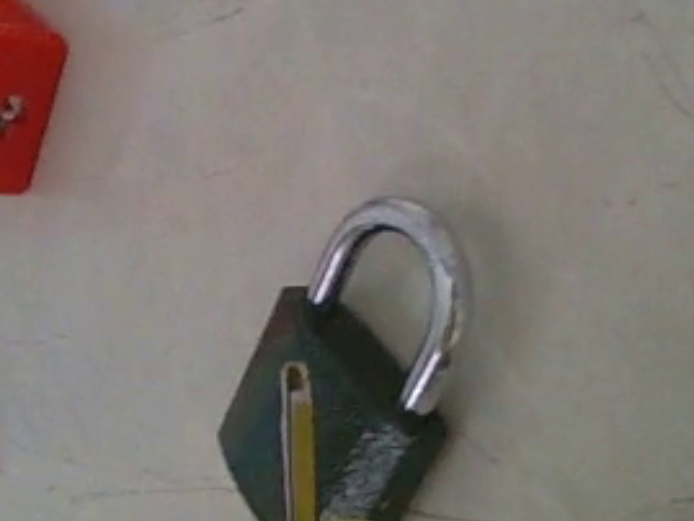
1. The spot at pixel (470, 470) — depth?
13.3 cm
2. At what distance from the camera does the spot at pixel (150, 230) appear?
19.1 cm
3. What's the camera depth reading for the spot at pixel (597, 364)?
11.9 cm
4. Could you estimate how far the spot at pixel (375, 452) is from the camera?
12.9 cm
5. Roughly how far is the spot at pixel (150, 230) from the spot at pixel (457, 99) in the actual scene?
7.8 cm
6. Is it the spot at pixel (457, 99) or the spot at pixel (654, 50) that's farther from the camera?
the spot at pixel (457, 99)
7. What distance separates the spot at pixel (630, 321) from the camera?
11.6 cm
